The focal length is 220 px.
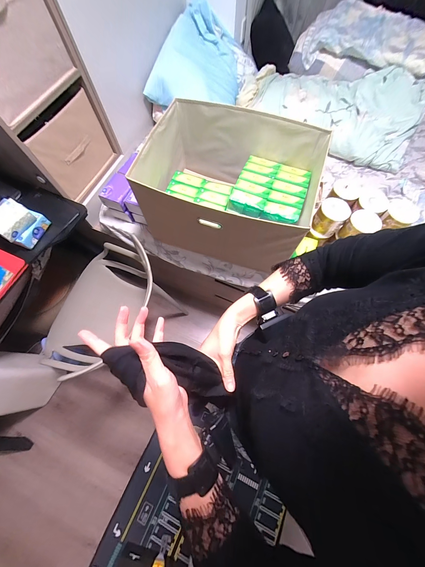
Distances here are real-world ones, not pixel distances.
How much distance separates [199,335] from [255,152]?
109.7 cm

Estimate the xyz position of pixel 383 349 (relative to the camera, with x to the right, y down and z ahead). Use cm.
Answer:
(14.6, 5.7, 19.1)

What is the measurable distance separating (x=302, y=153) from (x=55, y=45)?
0.975 meters

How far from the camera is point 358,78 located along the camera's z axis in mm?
1194

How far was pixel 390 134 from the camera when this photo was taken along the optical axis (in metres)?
1.130

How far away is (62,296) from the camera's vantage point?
4.434 feet

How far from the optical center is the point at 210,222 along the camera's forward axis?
726 mm

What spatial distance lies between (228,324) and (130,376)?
183 mm

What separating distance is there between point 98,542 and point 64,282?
1429mm

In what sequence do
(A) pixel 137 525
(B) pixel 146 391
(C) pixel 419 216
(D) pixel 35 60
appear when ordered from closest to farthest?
1. (B) pixel 146 391
2. (D) pixel 35 60
3. (C) pixel 419 216
4. (A) pixel 137 525

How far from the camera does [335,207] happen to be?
2.692 ft

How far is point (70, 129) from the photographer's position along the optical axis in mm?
936

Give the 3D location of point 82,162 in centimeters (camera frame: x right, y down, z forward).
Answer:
(-59.7, -55.6, 102.7)

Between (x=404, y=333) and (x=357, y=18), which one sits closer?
(x=404, y=333)

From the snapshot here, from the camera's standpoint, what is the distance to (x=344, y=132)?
3.618 feet

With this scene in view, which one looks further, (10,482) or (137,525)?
(10,482)

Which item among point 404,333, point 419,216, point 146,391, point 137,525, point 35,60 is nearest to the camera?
point 404,333

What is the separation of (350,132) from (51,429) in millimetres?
2326

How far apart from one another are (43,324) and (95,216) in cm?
72.9

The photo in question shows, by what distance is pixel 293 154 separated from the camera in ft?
2.931

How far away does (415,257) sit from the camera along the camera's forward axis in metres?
0.229

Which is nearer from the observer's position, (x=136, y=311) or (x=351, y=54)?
(x=136, y=311)

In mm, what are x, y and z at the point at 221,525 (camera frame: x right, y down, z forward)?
(10, 271, 251)
